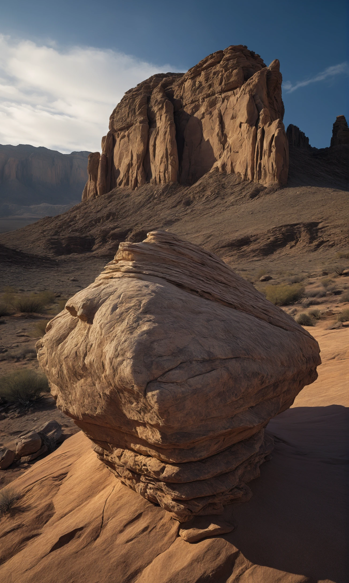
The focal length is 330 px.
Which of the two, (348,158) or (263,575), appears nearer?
(263,575)

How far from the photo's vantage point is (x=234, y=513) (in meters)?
2.62

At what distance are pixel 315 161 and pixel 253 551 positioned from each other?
52.5 m

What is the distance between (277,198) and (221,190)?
23.5ft

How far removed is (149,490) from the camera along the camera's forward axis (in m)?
2.80

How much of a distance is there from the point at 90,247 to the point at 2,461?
122 feet

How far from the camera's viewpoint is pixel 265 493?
2842 millimetres

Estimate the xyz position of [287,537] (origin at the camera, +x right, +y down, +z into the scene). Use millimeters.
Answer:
(833, 1812, 2430)

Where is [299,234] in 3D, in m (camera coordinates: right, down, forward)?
(9.97, -4.51, 26.22)

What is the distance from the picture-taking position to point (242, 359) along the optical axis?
271cm

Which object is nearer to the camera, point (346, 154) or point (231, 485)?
point (231, 485)

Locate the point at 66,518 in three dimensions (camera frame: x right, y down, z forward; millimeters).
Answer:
(-1028, 2159, 3141)

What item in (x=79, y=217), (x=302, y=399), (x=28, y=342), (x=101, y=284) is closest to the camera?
(x=101, y=284)

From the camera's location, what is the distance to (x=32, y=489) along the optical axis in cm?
379

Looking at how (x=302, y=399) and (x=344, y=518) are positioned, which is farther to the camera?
(x=302, y=399)

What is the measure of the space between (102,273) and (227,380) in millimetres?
2048

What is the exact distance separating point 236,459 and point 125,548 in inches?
44.0

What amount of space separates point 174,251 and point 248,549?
294 centimetres

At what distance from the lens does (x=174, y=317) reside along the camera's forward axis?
2.69 m

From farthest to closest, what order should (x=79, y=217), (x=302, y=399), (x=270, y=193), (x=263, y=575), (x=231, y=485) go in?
(x=79, y=217) > (x=270, y=193) > (x=302, y=399) > (x=231, y=485) > (x=263, y=575)

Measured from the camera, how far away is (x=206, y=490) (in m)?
2.53

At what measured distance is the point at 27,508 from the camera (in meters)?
3.47

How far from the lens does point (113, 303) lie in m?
2.82
